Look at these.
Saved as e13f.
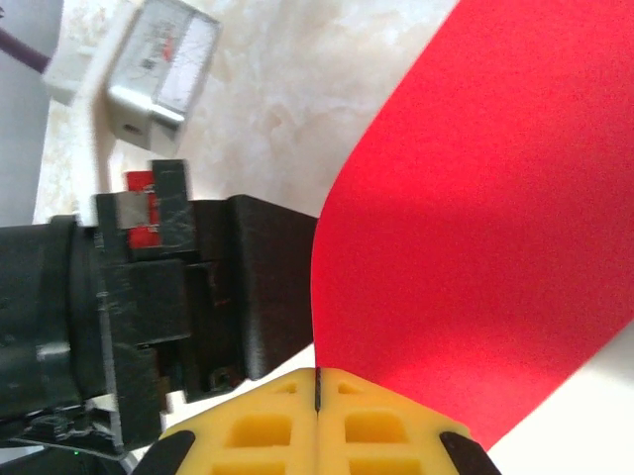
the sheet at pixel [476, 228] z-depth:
5.2 in.
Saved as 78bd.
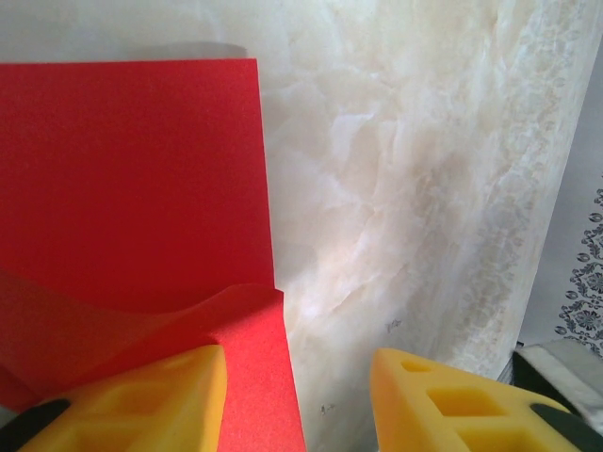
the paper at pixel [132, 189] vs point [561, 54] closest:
The paper at pixel [132, 189].
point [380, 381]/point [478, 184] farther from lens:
Point [478, 184].
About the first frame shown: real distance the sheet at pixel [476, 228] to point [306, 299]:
2.5 in.
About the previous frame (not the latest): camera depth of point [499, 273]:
5.1 in.
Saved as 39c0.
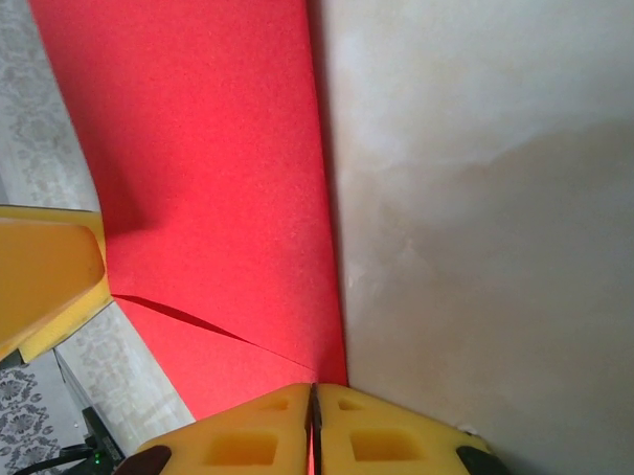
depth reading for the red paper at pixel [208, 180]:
3.6 in.
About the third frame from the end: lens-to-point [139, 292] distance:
3.5 in.
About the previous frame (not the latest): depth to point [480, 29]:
6.7 in.
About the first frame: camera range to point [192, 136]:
10.2 in.
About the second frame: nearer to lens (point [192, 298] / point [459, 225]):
Point [192, 298].
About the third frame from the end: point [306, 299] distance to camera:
5.1 in.
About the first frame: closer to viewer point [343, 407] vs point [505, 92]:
Point [343, 407].
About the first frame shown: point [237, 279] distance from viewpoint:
4.9 in.
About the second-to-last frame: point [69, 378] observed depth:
2.6 in.
